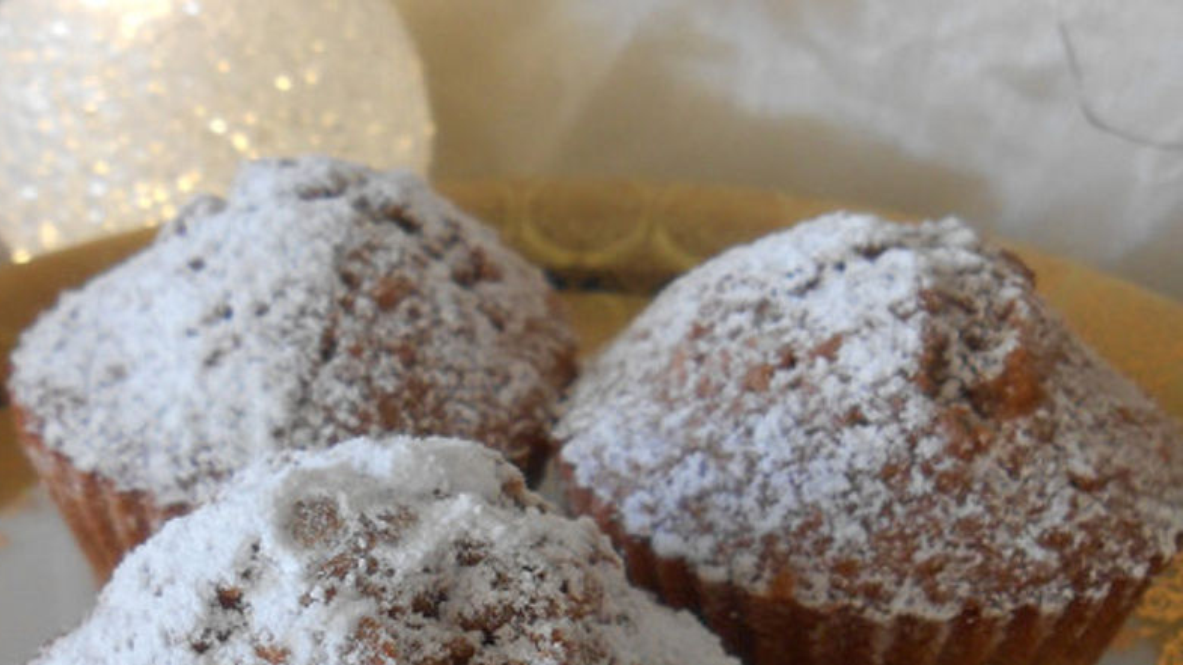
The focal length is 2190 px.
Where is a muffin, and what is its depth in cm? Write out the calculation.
Location: (281, 347)
Opposite edges: (14, 410), (543, 279)
Span in pixels = √((543 − 14)² + (410 − 279)²) = 545 px
True span ≈ 6.7 cm
Depth = focal length × true span / span in pixels = 2190 × 6.7 / 545 = 26.9 cm
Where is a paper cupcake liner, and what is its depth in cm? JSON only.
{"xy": [882, 664], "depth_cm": 25.0}
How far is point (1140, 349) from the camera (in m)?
0.296
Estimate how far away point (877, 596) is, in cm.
24.1
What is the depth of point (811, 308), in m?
0.252
